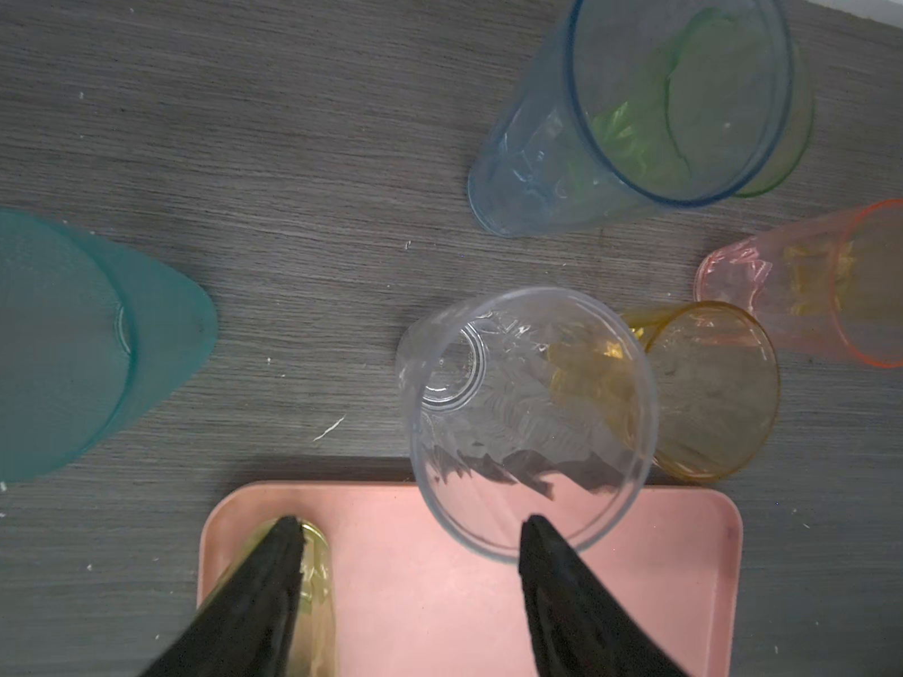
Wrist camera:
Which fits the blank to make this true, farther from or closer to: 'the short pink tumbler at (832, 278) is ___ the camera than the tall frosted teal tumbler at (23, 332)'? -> Farther from
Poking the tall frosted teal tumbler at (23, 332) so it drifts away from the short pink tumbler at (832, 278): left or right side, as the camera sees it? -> Right
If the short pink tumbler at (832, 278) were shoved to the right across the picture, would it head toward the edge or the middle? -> The edge
